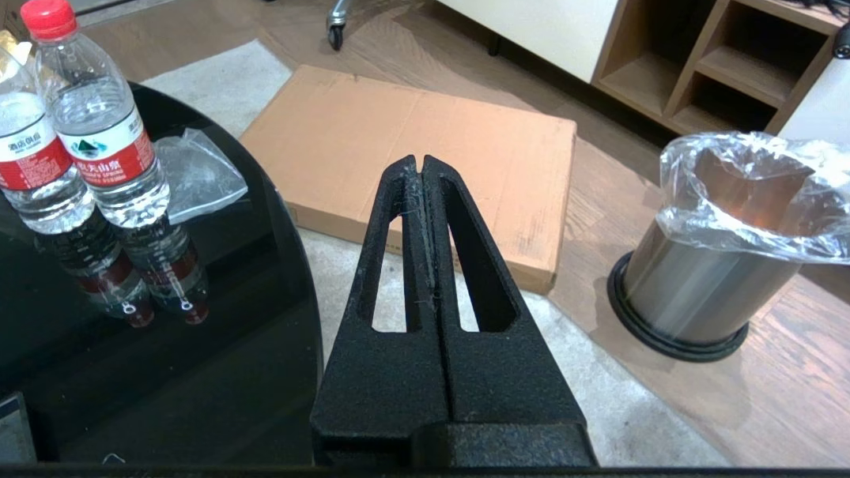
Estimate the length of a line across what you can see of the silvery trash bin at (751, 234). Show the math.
True span: about 37.4 cm
Edges: (697, 360), (792, 141)
Apparent span = sqrt((792 - 697)^2 + (360 - 141)^2) = 239 px
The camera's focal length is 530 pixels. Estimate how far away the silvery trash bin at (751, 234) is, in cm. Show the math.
Depth = focal length * true span / apparent span = 530 * 37.4 / 239 = 82.9 cm
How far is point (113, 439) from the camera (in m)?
0.357
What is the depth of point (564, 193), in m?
1.065
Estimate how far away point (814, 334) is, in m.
0.909
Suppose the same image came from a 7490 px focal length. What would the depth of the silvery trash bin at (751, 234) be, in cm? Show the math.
Depth = focal length * true span / apparent span = 7490 * 37.4 / 239 = 1172.1 cm
